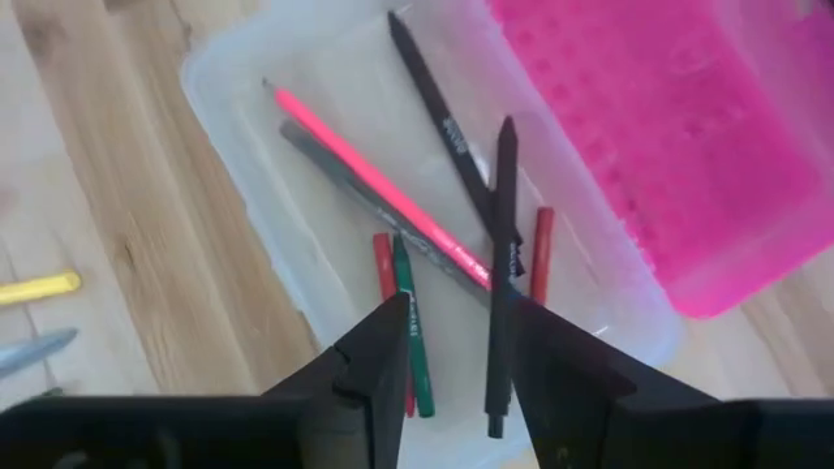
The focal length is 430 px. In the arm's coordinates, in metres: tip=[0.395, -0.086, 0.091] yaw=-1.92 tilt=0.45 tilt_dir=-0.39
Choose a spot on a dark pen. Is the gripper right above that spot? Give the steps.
Dark pen: at (502, 275)
Spot straight below the gripper: (435, 294)
Offset right in the picture ≈ 0.029 m
Offset up in the picture ≈ 0.010 m
Picture right, in the arm's axes = (cos(yaw), sin(yaw)) = (cos(-1.92), sin(-1.92)) = (-0.342, -0.940)
Picture up, in the arm's axes = (-sin(yaw), cos(yaw)) = (0.940, -0.342)
Move = offset right * picture right + offset up * picture up = 0.029 * (-0.342, -0.940) + 0.010 * (0.940, -0.342) = (-0.001, -0.031) m
Target = tip + move = (0.395, -0.086) + (-0.001, -0.031) = (0.394, -0.117) m
Distance to move = sqrt((-0.001)^2 + (-0.031)^2) = 0.031 m
Lined up (within 0.02 m)? 0.031 >= 0.02, so no
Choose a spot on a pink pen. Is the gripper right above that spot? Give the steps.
Pink pen: at (379, 184)
Spot straight below the gripper: (435, 294)
Offset right in the picture ≈ -0.028 m
Offset up in the picture ≈ 0.053 m
Picture right, in the arm's axes = (cos(yaw), sin(yaw)) = (cos(-1.92), sin(-1.92)) = (-0.342, -0.940)
Picture up, in the arm's axes = (-sin(yaw), cos(yaw)) = (0.940, -0.342)
Move = offset right * picture right + offset up * picture up = -0.028 * (-0.342, -0.940) + 0.053 * (0.940, -0.342) = (0.059, 0.008) m
Target = tip + move = (0.395, -0.086) + (0.059, 0.008) = (0.454, -0.078) m
Distance to move = sqrt(0.059^2 + 0.008^2) = 0.060 m
Lined up (within 0.02 m)? 0.060 >= 0.02, so no
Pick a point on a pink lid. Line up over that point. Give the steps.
Pink lid: at (639, 130)
Spot straight below the gripper: (435, 294)
Offset right in the picture ≈ 0.106 m
Offset up in the picture ≈ 0.084 m
Picture right, in the arm's axes = (cos(yaw), sin(yaw)) = (cos(-1.92), sin(-1.92)) = (-0.342, -0.940)
Picture up, in the arm's axes = (-sin(yaw), cos(yaw)) = (0.940, -0.342)
Move = offset right * picture right + offset up * picture up = 0.106 * (-0.342, -0.940) + 0.084 * (0.940, -0.342) = (0.043, -0.128) m
Target = tip + move = (0.395, -0.086) + (0.043, -0.128) = (0.438, -0.214) m
Distance to move = sqrt(0.043^2 + (-0.128)^2) = 0.135 m
Lined up already (within 0.02 m)? 0.135 >= 0.02, so no
